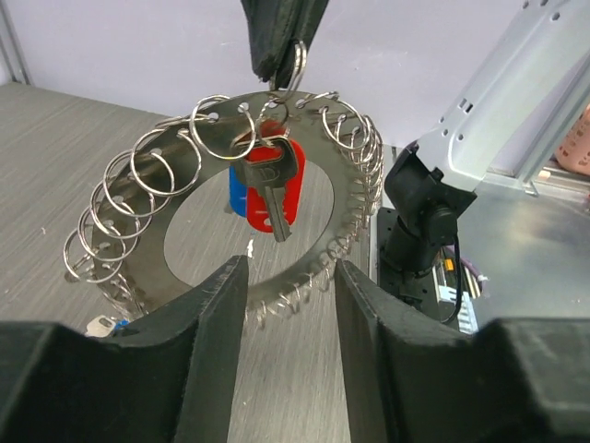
Operator: Which is closer: point (291, 251), point (495, 70)? Tell me briefly.
Robot: I'd say point (495, 70).
Operator: How far does the camera sit from point (343, 215)? Tell me briefly.
Robot: Its depth is about 0.170 metres.
Operator: Estimate, in the real 3D scene, the distance from point (171, 52) to point (253, 24). Tell me briefly.
Robot: The distance is about 0.612 metres.
Operator: How far away from the viewer does point (157, 156) sit? Tell me briefly.
Robot: Close to 0.127 metres.
Operator: Give me the direct distance from point (343, 215) to point (157, 156). Tell me briefly.
Robot: I get 0.086 metres.
Operator: Estimate how far from the lens point (444, 88) is. Tell me briefly.
Robot: 0.633 metres from the camera.
